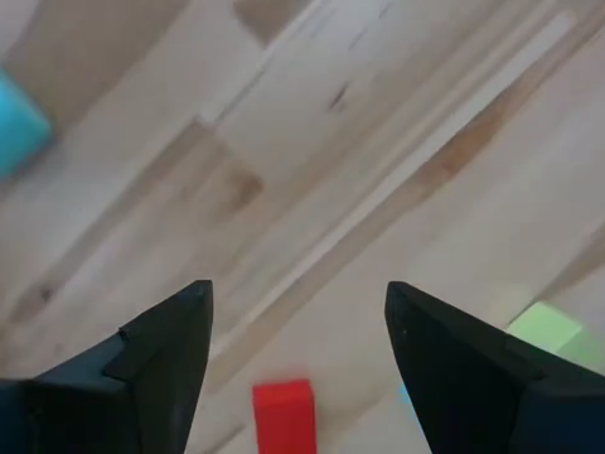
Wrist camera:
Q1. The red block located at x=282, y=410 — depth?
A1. 20.9cm

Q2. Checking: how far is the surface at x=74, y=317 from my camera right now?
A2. 18.2cm

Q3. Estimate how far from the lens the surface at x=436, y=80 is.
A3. 18.7cm

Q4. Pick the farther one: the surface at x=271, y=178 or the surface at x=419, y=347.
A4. The surface at x=271, y=178

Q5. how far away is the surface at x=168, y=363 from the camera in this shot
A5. 6.6cm

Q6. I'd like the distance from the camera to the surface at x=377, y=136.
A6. 18.9cm

